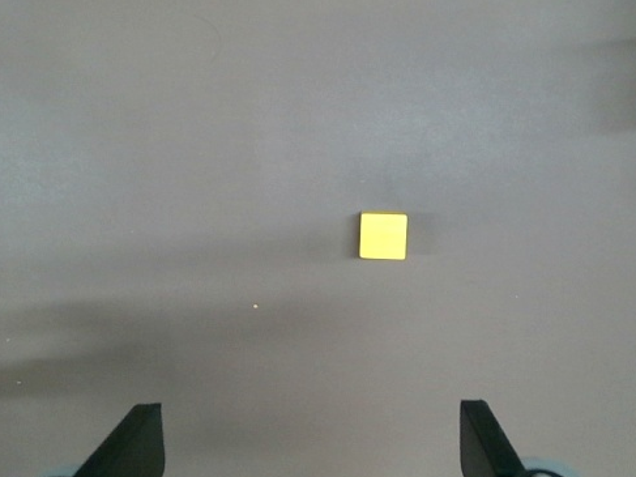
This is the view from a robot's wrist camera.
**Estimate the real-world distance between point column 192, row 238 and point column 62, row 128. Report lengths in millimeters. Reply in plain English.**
Point column 192, row 238 and point column 62, row 128 sit about 201 millimeters from each other.

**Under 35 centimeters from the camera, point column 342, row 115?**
nope

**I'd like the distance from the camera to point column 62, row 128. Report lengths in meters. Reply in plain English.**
The camera sees point column 62, row 128 at a depth of 0.609 meters.

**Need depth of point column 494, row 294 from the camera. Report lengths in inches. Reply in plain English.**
The range from the camera to point column 494, row 294 is 23.1 inches.

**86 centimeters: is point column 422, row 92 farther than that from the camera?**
nope

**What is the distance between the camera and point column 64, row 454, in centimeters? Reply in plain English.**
Point column 64, row 454 has a depth from the camera of 66.0 centimeters.

